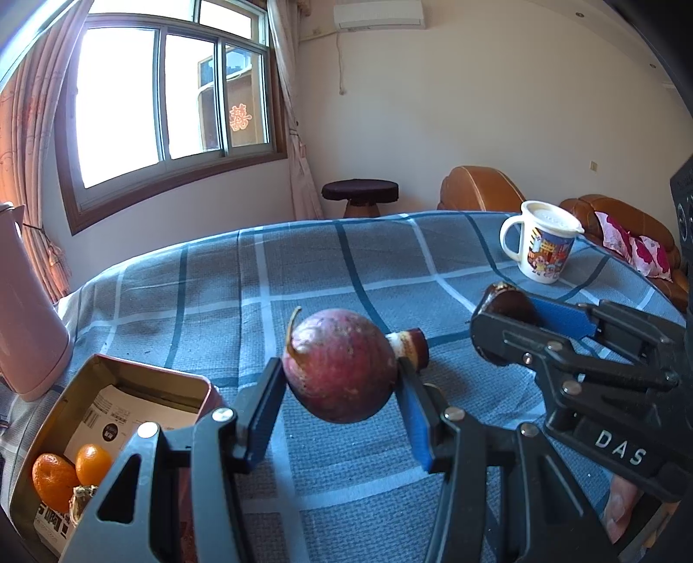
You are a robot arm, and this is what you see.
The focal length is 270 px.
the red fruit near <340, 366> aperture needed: 0.046 metres.
